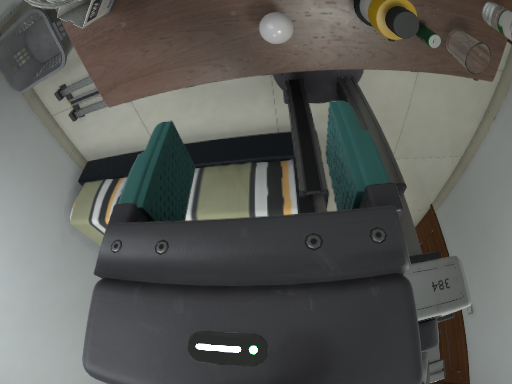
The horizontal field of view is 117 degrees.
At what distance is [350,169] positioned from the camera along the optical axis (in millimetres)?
84

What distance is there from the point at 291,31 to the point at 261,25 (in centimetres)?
5.1

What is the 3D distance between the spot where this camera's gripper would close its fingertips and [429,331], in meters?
0.40

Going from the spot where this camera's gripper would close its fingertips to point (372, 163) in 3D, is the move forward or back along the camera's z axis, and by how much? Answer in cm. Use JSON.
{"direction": "back", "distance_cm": 4.6}

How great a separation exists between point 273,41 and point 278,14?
1.94 inches

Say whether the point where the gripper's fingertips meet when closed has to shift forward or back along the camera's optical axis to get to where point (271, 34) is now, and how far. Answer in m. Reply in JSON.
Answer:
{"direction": "forward", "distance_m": 0.225}

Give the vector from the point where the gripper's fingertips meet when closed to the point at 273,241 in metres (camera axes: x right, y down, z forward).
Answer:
(0.006, 0.042, -0.063)

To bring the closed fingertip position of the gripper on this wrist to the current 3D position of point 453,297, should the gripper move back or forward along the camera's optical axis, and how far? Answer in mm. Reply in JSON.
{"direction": "forward", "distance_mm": 145}

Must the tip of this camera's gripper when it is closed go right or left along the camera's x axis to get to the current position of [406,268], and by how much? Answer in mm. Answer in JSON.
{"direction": "right", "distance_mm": 40}

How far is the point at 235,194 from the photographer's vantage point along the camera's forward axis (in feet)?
4.40

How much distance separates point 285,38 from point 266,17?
4.9 centimetres

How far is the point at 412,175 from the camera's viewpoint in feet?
6.39

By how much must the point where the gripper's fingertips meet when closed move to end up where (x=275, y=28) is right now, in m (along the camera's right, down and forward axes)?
(0.033, -0.236, 0.216)

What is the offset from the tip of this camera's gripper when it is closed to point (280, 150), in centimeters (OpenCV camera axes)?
(14.6, -21.7, 133.0)

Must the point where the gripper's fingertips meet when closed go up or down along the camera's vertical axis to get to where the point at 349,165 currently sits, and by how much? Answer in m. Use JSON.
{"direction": "down", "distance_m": 0.019}

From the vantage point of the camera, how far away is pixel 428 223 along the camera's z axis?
2.41 m

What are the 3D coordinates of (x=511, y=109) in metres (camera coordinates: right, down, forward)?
(1.743, -0.563, 0.990)

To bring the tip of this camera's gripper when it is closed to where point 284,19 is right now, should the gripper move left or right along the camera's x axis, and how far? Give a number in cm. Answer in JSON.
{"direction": "right", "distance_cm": 4.8}

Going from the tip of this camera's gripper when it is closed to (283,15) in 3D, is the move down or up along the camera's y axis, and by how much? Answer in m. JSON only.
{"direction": "up", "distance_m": 0.264}

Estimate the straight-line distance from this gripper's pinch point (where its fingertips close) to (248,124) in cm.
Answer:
151.4
